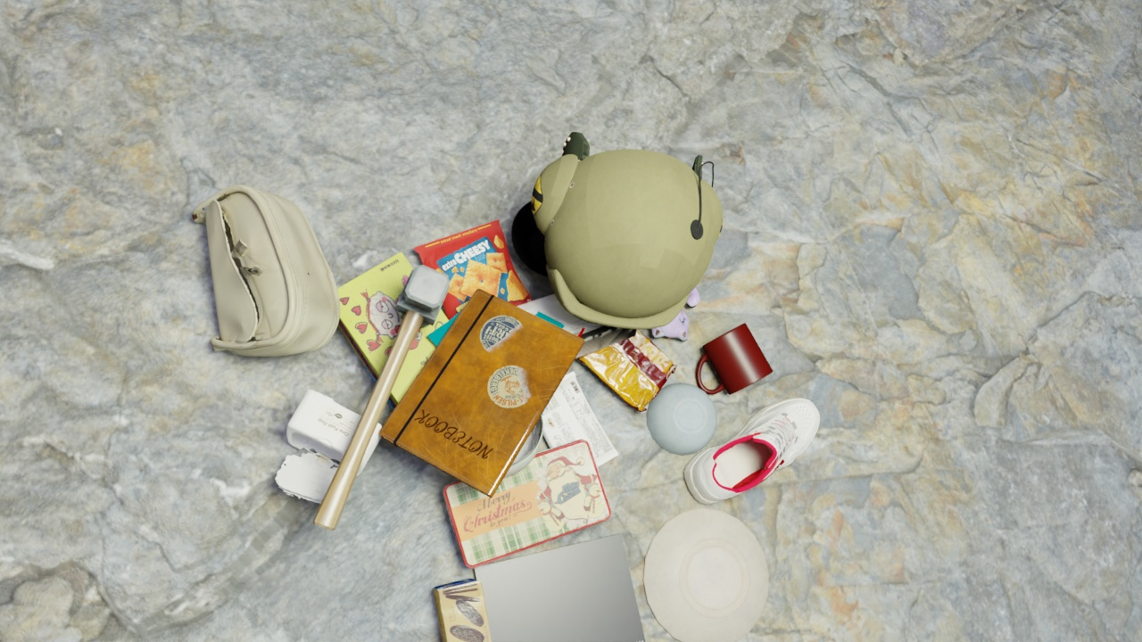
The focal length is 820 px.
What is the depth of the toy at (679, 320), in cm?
122.7
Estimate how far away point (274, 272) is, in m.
0.95
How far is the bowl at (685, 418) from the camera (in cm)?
118.1
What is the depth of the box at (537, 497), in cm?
108.0
